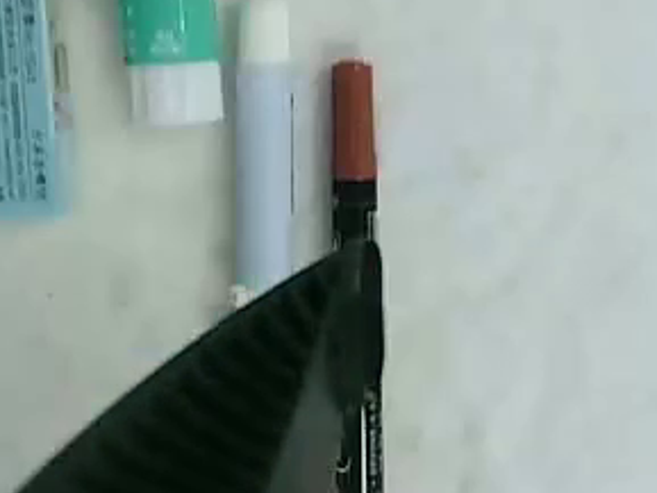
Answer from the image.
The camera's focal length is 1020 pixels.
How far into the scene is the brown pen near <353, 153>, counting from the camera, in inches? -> 9.9
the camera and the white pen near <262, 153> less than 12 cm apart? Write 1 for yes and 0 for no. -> 0
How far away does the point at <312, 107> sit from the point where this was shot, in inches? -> 10.1
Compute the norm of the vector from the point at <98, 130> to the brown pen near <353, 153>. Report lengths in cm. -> 6.1
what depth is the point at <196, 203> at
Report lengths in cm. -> 25.9
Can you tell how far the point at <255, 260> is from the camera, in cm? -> 25.8
